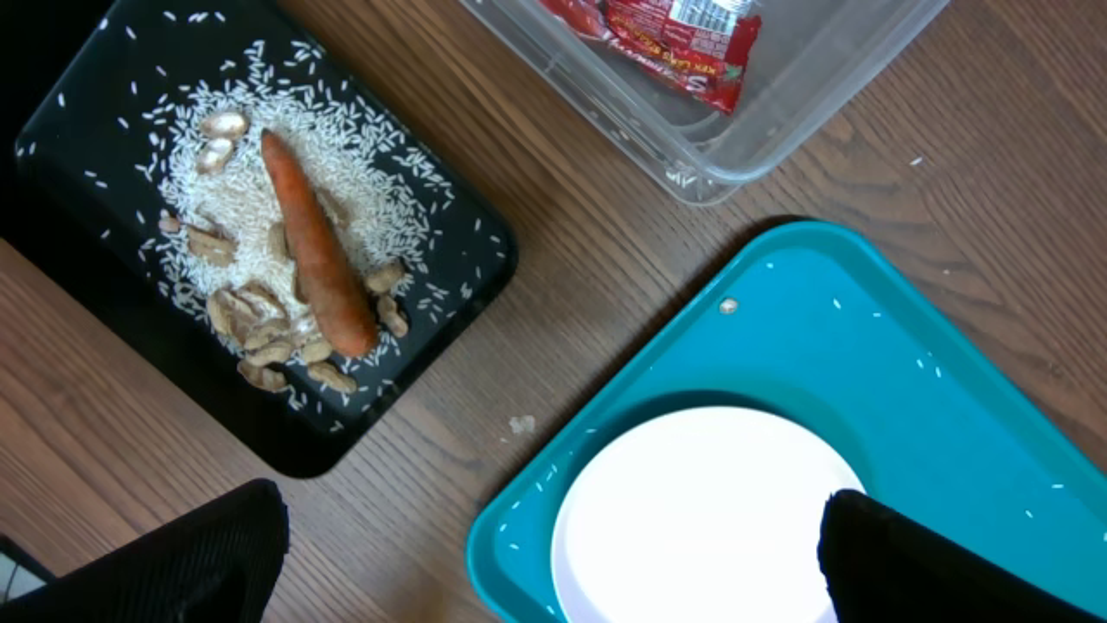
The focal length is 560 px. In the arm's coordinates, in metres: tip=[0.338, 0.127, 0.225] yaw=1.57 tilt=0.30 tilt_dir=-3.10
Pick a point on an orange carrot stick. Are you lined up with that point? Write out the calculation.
Orange carrot stick: pixel (329, 284)
Spot straight below the gripper: (561, 310)
Gap right in the picture ≈ -0.123 m
Gap up in the picture ≈ 0.016 m
Picture right, in the arm's axes = (cos(yaw), sin(yaw)) = (cos(1.57), sin(1.57)) = (0.001, 1.000)
Picture up, in the arm's axes = (-sin(yaw), cos(yaw)) = (-1.000, 0.001)
Move = gap right × picture right + gap up × picture up = -0.123 × (0.001, 1.000) + 0.016 × (-1.000, 0.001) = (-0.016, -0.123) m
Target = tip + move = (0.338, 0.127) + (-0.016, -0.123) = (0.322, 0.004) m
Length of the move = √((-0.016)² + (-0.123)²) = 0.124 m
Lined up (within 0.02 m)? 0.124 ≥ 0.02, so no
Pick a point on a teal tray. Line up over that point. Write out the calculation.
Teal tray: pixel (836, 353)
Spot straight below the gripper: (561, 310)
Gap right in the picture ≈ 0.157 m
Gap up in the picture ≈ -0.023 m
Picture right, in the arm's axes = (cos(yaw), sin(yaw)) = (cos(1.57), sin(1.57)) = (0.001, 1.000)
Picture up, in the arm's axes = (-sin(yaw), cos(yaw)) = (-1.000, 0.001)
Move = gap right × picture right + gap up × picture up = 0.157 × (0.001, 1.000) + (-0.023) × (-1.000, 0.001) = (0.023, 0.157) m
Target = tip + move = (0.338, 0.127) + (0.023, 0.157) = (0.361, 0.284) m
Length of the move = √(0.023² + 0.157²) = 0.159 m
Lined up before moving (within 0.02 m)? 0.159 ≥ 0.02, so no
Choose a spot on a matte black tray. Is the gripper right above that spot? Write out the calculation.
Matte black tray: pixel (63, 210)
Spot straight below the gripper: (561, 310)
Gap right in the picture ≈ -0.289 m
Gap up in the picture ≈ 0.056 m
Picture right, in the arm's axes = (cos(yaw), sin(yaw)) = (cos(1.57), sin(1.57)) = (0.001, 1.000)
Picture up, in the arm's axes = (-sin(yaw), cos(yaw)) = (-1.000, 0.001)
Move = gap right × picture right + gap up × picture up = -0.289 × (0.001, 1.000) + 0.056 × (-1.000, 0.001) = (-0.056, -0.289) m
Target = tip + move = (0.338, 0.127) + (-0.056, -0.289) = (0.282, -0.162) m
Length of the move = √((-0.056)² + (-0.289)²) = 0.294 m
Lined up (within 0.02 m)? 0.294 ≥ 0.02, so no
